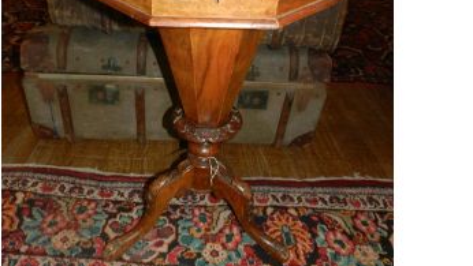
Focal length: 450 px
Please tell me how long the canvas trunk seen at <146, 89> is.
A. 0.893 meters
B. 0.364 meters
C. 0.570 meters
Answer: A
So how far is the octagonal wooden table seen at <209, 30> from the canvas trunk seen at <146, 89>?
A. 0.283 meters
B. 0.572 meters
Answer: B
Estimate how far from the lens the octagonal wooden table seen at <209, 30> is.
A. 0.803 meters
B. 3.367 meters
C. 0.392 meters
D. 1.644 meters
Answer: A
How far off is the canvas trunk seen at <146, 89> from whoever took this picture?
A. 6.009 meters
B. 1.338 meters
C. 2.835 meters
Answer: B
